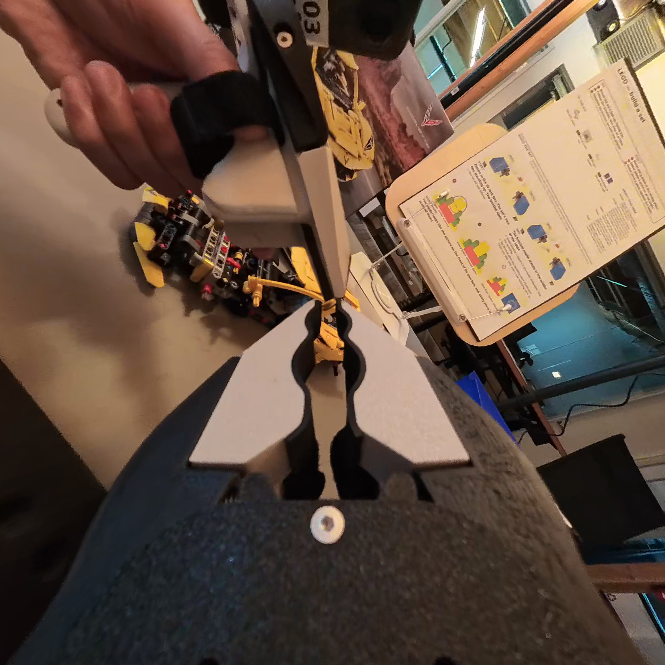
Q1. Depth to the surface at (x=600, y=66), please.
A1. 266.6 cm

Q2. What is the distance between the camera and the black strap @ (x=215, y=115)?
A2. 11.3 cm

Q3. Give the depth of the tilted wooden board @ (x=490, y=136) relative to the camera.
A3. 47.0 cm

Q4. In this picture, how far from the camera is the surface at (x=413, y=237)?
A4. 47.4 cm

